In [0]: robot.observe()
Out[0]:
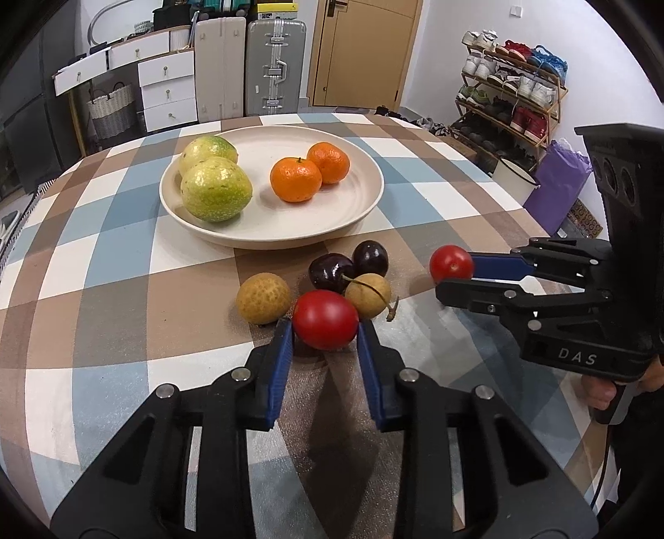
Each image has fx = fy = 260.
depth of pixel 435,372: 15.1 cm
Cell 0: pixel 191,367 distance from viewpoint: 13.4 cm
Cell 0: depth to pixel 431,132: 185.9 cm
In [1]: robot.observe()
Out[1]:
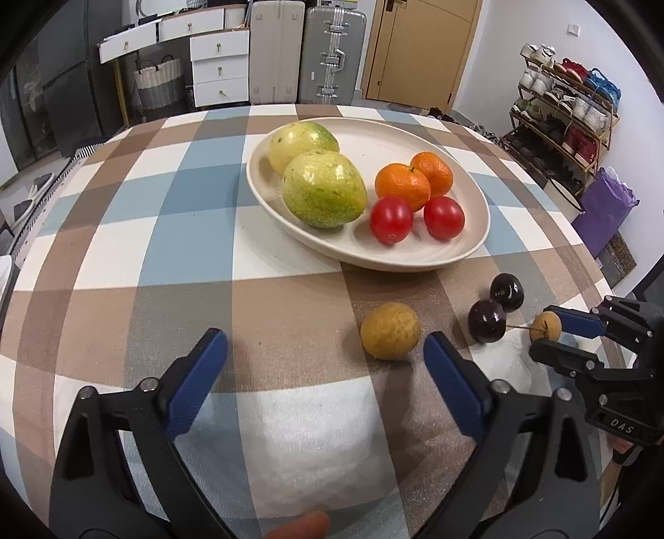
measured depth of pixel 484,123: 204.3 cm
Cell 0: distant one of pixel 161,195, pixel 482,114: pixel 482,114
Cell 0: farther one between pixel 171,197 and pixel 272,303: pixel 171,197
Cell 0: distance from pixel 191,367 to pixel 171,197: 16.2 cm
